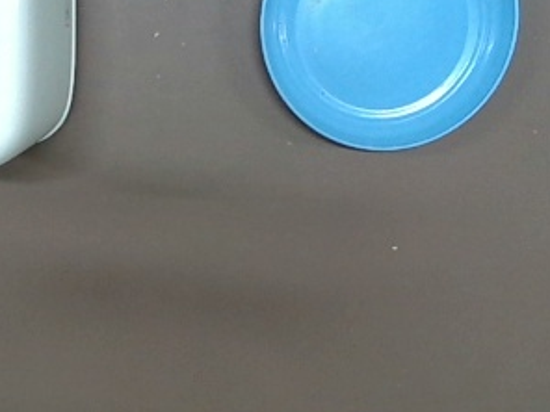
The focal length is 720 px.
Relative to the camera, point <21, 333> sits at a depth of 0.624 m.
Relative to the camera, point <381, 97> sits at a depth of 0.594 m.
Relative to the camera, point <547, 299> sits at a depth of 0.663 m.
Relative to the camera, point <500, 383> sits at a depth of 0.680 m.
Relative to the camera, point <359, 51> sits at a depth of 0.583 m.
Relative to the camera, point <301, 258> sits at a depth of 0.631 m.
